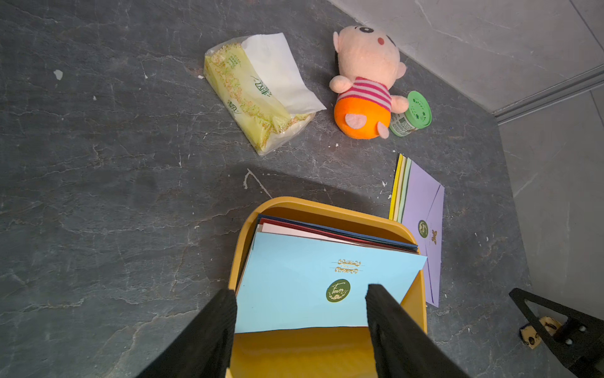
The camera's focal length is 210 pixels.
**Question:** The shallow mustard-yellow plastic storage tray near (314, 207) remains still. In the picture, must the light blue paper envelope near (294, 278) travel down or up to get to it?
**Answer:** up

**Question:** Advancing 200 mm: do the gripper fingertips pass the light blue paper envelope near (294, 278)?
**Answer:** yes

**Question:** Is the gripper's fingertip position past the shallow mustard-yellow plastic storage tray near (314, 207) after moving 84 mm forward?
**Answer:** no

